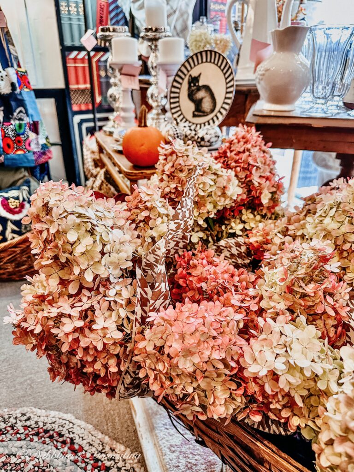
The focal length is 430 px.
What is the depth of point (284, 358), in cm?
46.6
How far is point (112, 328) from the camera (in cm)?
50.6
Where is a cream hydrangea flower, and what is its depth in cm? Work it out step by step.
Pixel: (207, 183)
Opposite edges: (160, 155), (233, 204)
Size in the image = √((233 − 160)² + (204 − 155)²) = 88 px
Real size ≈ 14.4 cm
Distance from the camera = focal length × real size ÷ size in the image = 430 × 14.4 ÷ 88 = 70.4 cm
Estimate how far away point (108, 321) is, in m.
0.506
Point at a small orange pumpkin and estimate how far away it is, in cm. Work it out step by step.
Pixel: (142, 142)
Opposite edges: (140, 166), (144, 105)
Size in the image = √((144 − 140)² + (166 − 105)²) = 61 px
Real size ≈ 15.6 cm
Distance from the camera = focal length × real size ÷ size in the image = 430 × 15.6 ÷ 61 = 110.0 cm
